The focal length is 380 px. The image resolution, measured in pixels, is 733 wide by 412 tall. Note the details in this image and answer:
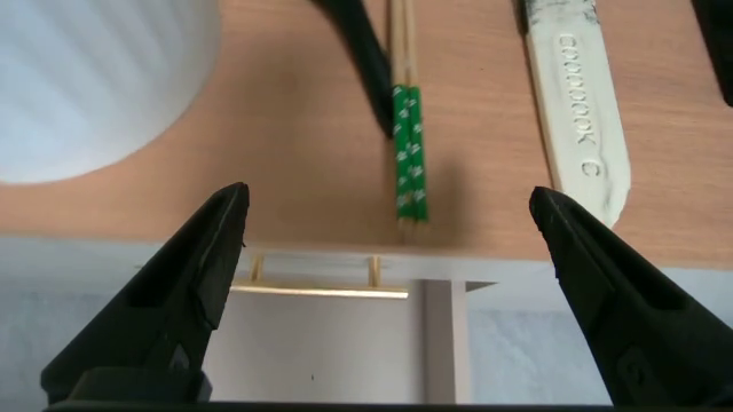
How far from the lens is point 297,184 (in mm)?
196

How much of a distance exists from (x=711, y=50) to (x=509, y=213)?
0.670ft

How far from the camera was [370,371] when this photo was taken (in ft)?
1.783

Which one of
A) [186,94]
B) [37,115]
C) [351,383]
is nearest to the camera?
[37,115]

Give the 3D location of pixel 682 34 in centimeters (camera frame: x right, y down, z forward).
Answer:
(22.2, -11.9, 26.0)

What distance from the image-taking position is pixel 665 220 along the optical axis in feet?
0.690

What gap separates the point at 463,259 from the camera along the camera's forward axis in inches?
7.63

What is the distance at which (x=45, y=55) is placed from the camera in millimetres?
120

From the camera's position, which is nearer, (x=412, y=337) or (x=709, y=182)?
(x=709, y=182)

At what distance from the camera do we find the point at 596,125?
213mm

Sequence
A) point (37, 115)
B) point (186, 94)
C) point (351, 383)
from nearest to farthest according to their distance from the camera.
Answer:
point (37, 115)
point (186, 94)
point (351, 383)

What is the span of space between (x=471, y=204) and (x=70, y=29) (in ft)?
0.594

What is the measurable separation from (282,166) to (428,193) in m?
0.079

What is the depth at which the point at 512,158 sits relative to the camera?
210 mm

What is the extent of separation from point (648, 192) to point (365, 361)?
0.437 metres

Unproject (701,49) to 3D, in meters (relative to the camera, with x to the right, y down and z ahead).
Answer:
(0.233, -0.107, 0.257)

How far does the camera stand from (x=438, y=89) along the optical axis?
0.225 m

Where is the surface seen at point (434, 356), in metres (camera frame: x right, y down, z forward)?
(0.096, 0.206, 0.509)

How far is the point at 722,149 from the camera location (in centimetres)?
23.2

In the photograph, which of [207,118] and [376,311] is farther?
[376,311]

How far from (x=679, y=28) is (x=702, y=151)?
0.321ft

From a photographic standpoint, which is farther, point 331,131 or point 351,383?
point 351,383
